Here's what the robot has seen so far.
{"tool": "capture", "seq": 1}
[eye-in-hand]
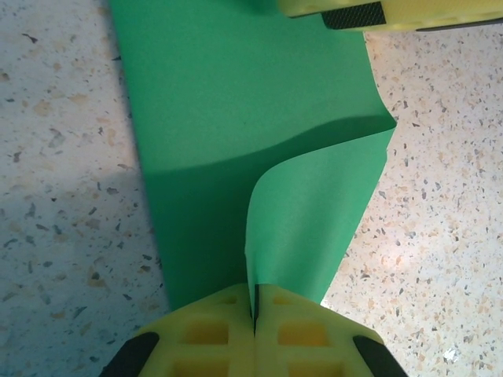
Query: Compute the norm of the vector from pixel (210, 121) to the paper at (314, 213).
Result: Straight line: 4.6 centimetres.
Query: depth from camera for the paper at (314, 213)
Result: Around 10.3 centimetres.
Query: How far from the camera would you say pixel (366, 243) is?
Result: Looks like 11.8 centimetres.
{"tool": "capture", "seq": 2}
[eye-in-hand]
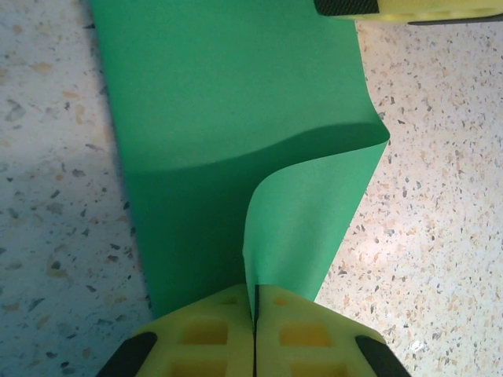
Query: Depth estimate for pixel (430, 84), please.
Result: I'd estimate 14.1 centimetres.
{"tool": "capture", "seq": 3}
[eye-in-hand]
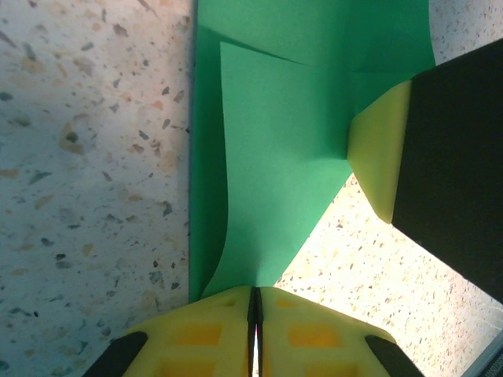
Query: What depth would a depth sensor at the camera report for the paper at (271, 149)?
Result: Approximately 8.8 centimetres.
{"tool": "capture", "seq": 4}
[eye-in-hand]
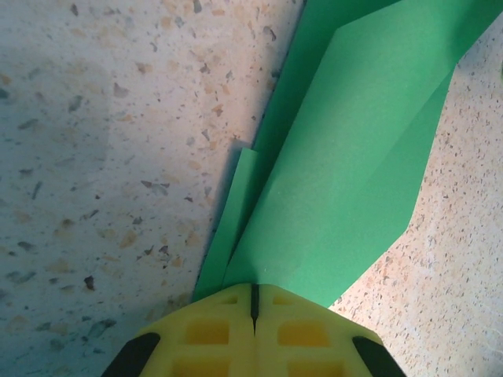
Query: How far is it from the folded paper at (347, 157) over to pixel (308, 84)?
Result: It comes to 2.5 centimetres.
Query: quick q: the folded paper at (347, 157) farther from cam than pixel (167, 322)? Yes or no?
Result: yes
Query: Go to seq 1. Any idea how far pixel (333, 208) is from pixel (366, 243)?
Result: 2.4 centimetres
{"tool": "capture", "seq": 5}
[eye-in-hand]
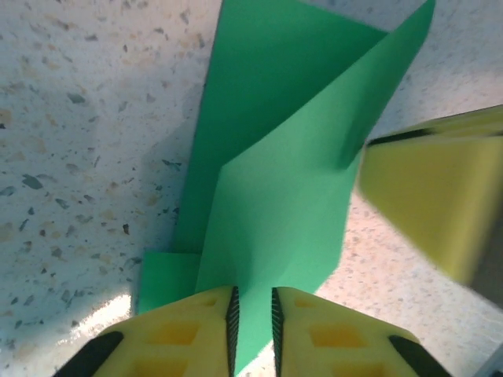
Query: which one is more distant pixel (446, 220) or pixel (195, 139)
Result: Pixel (195, 139), by depth.
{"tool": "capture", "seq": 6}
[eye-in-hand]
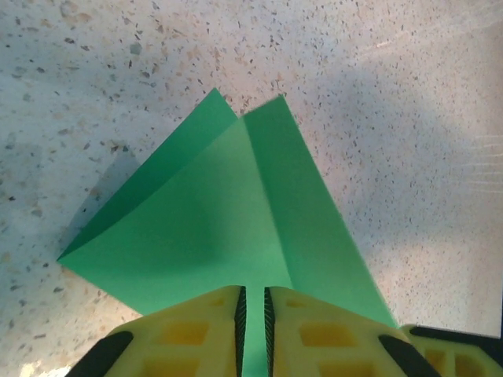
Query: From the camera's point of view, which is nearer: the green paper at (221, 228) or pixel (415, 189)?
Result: The green paper at (221, 228) is the nearer one.
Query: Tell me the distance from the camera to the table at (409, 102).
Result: 26.9 centimetres.
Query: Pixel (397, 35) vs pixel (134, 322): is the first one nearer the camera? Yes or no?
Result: no
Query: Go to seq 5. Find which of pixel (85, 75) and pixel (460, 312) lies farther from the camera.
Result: pixel (460, 312)
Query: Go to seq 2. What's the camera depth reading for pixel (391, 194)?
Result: I'd estimate 12.7 centimetres.
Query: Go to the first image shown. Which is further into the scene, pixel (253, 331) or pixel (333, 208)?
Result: Pixel (333, 208) sits farther back.
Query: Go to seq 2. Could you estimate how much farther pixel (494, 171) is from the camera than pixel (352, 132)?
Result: by 4.5 centimetres
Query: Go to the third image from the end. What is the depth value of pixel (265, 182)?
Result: Approximately 9.0 centimetres.
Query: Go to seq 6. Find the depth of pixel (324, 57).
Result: It's 19.0 centimetres away.
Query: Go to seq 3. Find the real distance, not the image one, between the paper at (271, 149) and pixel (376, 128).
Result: I get 2.9 centimetres.
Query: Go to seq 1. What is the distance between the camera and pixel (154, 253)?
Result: Approximately 8.9 centimetres.
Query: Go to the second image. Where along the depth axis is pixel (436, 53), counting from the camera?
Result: Roughly 14.3 centimetres.
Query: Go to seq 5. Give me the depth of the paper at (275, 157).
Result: The depth is 8.9 centimetres.
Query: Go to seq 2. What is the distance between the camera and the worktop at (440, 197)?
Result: Depth: 14.2 centimetres.
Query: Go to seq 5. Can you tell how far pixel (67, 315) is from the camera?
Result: Estimated at 9.4 centimetres.
